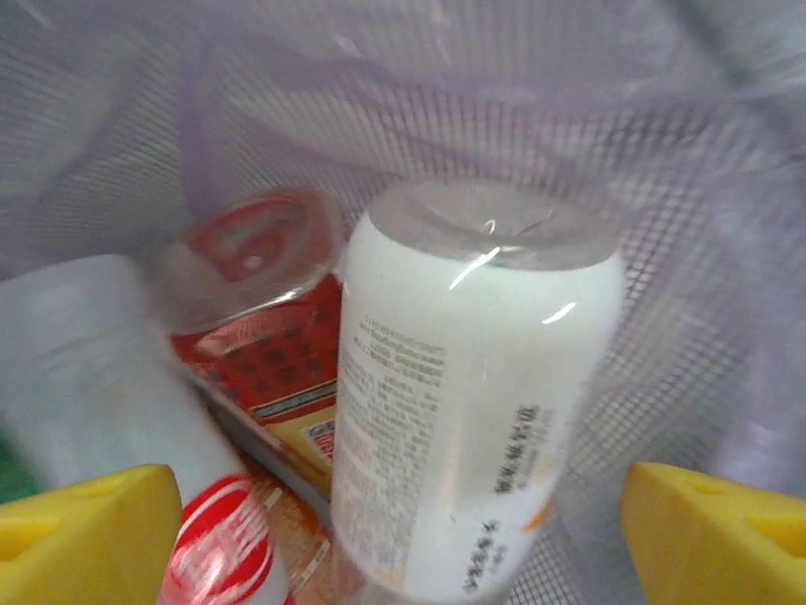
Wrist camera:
To get to the red label at (258, 328) in this view, which way must the translucent lavender bag at (705, 189) slide, left or right? left
On screen, is the red label at (258, 328) positioned down or up compared with the translucent lavender bag at (705, 189)? down
